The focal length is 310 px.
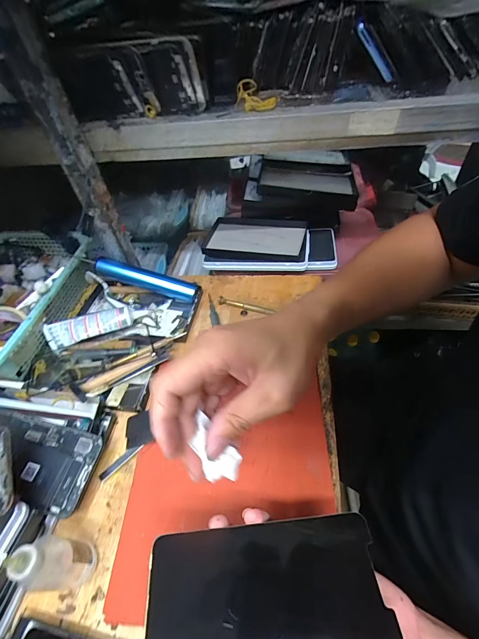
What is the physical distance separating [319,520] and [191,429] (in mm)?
116

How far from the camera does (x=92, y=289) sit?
515 millimetres

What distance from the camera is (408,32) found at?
308 millimetres

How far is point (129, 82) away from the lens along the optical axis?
32.6 cm

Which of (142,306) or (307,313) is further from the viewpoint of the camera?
(142,306)

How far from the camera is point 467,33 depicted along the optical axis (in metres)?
0.31

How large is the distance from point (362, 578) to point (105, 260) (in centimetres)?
45.7

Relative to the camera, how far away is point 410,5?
30.6cm

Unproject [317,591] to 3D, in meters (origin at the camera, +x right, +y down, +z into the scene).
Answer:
(0.050, 0.173, 0.199)

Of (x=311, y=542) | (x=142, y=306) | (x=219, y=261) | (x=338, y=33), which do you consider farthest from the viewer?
(x=219, y=261)

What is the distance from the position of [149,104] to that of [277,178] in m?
0.28

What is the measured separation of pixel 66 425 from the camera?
1.115 feet

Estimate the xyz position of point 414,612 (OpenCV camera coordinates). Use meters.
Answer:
(0.115, 0.192, 0.205)

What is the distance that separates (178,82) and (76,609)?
50.8cm

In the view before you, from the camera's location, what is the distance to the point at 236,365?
0.660 feet

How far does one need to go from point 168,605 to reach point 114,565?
0.12 m

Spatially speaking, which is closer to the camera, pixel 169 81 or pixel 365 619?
pixel 365 619

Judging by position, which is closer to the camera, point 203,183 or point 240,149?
point 240,149

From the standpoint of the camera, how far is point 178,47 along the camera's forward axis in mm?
297

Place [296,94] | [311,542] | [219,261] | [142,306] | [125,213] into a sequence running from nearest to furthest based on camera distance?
[311,542] → [296,94] → [142,306] → [219,261] → [125,213]

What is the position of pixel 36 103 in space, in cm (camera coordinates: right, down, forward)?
(-20.8, -22.0, 31.9)

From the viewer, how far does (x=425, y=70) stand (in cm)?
33.4

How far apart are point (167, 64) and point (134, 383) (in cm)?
35.5
